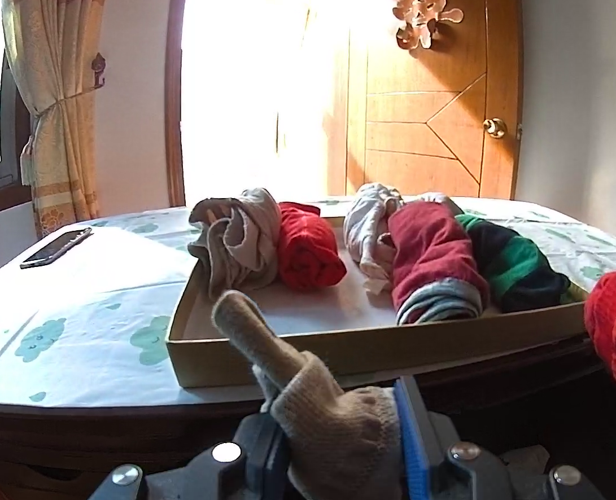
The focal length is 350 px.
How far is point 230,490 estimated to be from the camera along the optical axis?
0.203 feet

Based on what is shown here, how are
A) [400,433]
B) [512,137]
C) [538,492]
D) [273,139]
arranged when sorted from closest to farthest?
[538,492] → [400,433] → [512,137] → [273,139]

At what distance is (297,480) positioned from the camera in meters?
0.086

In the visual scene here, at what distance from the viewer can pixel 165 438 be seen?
0.498 ft

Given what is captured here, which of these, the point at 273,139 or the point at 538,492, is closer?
the point at 538,492

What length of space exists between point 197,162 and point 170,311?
243.2 centimetres

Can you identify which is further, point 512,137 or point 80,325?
point 512,137

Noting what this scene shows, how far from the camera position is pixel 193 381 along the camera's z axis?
0.532 ft

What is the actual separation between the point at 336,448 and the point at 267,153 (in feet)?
9.190

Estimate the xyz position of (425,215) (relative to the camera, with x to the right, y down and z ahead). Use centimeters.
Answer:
(9.0, -2.8, 25.8)

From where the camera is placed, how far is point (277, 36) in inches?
95.71

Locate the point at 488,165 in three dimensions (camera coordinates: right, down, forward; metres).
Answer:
(0.564, -0.290, 0.979)

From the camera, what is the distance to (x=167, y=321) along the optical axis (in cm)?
23.2

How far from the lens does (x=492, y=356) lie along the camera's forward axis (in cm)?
17.9

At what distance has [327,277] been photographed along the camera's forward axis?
0.257m

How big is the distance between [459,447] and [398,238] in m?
0.204

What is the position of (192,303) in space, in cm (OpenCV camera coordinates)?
(-8.0, 3.5, 22.9)

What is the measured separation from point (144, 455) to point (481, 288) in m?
0.215

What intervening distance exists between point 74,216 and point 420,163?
115.3cm

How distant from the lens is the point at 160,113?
1006mm

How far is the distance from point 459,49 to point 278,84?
192.7 cm

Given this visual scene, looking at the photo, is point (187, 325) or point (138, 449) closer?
point (138, 449)

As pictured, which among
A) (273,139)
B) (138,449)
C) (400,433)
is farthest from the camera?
(273,139)
